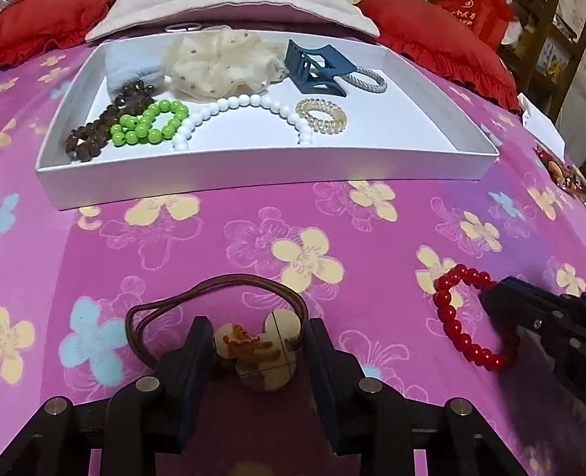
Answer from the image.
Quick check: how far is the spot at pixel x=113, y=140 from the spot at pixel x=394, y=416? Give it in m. approx 0.213 metres
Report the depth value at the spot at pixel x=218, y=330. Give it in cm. I'd say 12.1 centimetres.
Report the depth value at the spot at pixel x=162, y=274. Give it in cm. Around 13.7 centimetres.
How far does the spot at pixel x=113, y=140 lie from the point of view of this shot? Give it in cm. The camera is 17.6 centimetres from the spot at pixel x=113, y=140.
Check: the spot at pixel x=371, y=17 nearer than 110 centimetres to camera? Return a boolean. True
